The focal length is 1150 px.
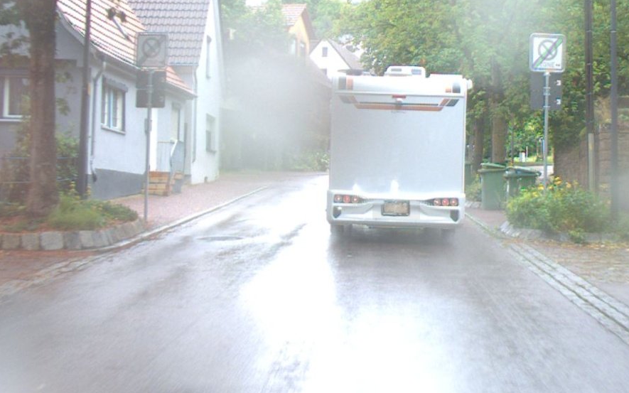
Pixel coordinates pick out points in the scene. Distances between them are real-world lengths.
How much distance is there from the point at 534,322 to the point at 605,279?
407cm

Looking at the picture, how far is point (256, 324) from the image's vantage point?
9.88 meters

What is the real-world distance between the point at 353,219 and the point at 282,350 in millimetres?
9280

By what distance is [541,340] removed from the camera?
926 cm

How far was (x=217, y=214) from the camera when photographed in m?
25.9

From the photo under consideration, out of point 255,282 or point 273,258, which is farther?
point 273,258

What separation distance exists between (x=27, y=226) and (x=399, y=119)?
5.80m

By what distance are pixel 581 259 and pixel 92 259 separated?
6820mm

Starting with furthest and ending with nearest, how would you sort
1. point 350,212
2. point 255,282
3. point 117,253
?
1. point 350,212
2. point 117,253
3. point 255,282

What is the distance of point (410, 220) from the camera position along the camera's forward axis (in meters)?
18.1

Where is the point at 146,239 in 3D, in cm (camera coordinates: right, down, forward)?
(-269, 66, 1883)

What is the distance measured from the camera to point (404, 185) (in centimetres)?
1812

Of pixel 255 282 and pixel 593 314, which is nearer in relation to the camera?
pixel 593 314

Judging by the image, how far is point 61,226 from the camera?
16820 mm

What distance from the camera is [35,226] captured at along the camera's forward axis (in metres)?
16.5

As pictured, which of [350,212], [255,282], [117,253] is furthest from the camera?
[350,212]

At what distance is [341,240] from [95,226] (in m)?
3.83

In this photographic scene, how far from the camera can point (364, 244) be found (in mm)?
18114

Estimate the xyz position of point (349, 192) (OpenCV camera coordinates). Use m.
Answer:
(0.56, -0.07, 18.13)

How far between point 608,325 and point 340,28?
21.0 m

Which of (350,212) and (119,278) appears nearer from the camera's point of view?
(119,278)

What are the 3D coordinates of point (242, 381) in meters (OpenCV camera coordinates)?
(-0.46, 1.14, 7.55)

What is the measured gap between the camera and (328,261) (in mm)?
15278
